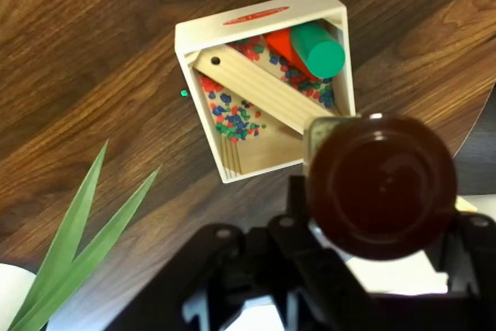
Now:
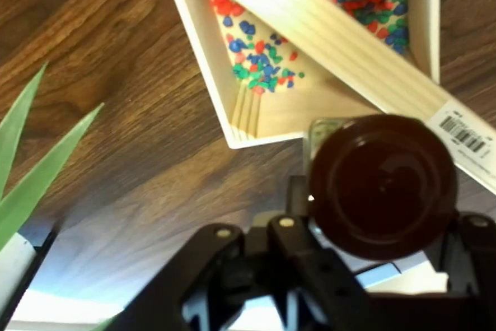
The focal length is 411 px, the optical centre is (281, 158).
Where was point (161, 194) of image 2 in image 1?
[156, 226]
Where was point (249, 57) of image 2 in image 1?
[226, 117]
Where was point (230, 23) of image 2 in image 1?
[213, 96]
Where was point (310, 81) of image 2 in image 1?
[270, 130]
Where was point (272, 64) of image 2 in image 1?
[243, 120]
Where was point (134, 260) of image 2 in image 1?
[126, 287]
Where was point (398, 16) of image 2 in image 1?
[326, 84]
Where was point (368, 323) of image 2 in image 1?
on the gripper
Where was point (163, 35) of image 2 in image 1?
[164, 107]
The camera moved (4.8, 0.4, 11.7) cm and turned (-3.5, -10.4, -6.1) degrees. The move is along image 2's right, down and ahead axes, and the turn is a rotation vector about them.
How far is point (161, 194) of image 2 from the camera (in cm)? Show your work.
Match in image 1: (156, 226)
Lens distortion: small
Without the rotation = (156, 226) rotated by (3.5, 10.4, 6.1) degrees = (230, 189)
Parallax in x = 230 − 161 = 69 px
Pixels from centre = 230 − 281 = -51 px
Depth = (focal length × move right − pixels from centre × move ahead) / parallax = (411 × 4.8 − (-51) × 11.7) / 69 = (1972.8 − (-596.7)) / 69 = 2569.5 / 69 = 37.2 cm
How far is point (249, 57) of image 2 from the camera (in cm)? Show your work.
Match in image 1: (226, 117)
Lens distortion: small
Without the rotation = (226, 117) rotated by (3.5, 10.4, 6.1) degrees = (307, 90)
Parallax in x = 307 − 249 = 58 px
Pixels from centre = 307 − 281 = 26 px
Depth = (focal length × move right − pixels from centre × move ahead) / parallax = (411 × 4.8 − 26 × 11.7) / 58 = (1972.8 − 304.2) / 58 = 1668.6 / 58 = 28.8 cm
